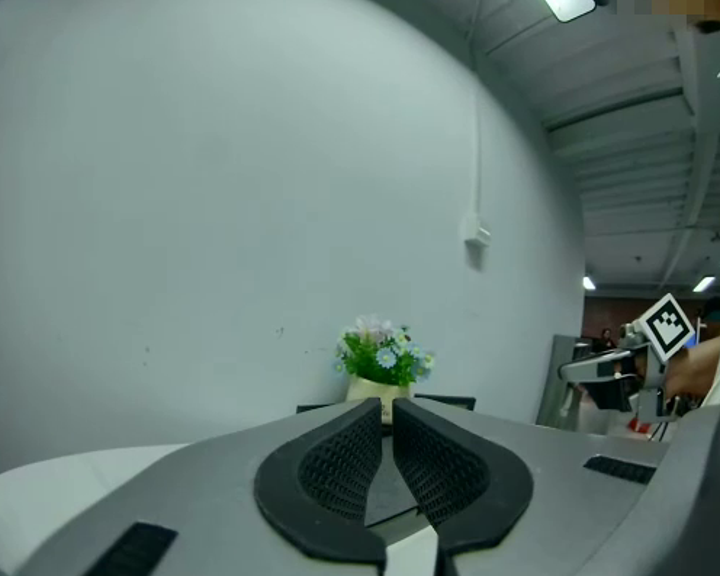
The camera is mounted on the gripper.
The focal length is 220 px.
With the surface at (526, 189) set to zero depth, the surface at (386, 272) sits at -14.0 inches.
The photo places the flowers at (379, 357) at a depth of 13.9 inches.
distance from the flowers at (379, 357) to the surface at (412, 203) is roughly 15.8 inches
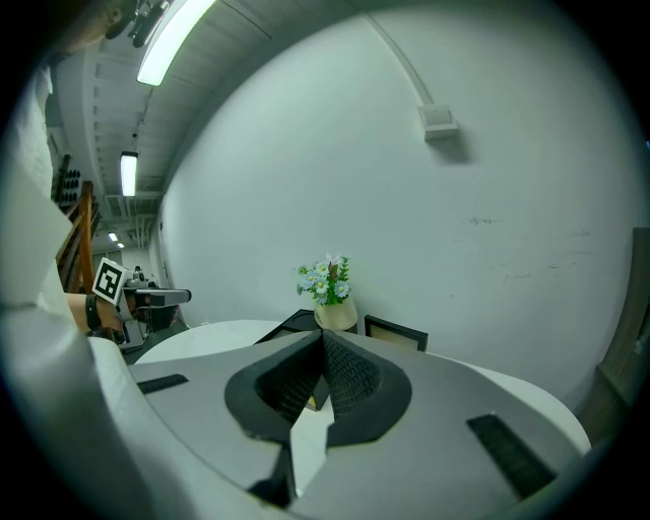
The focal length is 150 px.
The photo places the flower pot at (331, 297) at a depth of 13.7 inches.
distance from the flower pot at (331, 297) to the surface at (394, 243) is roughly 8.5 inches
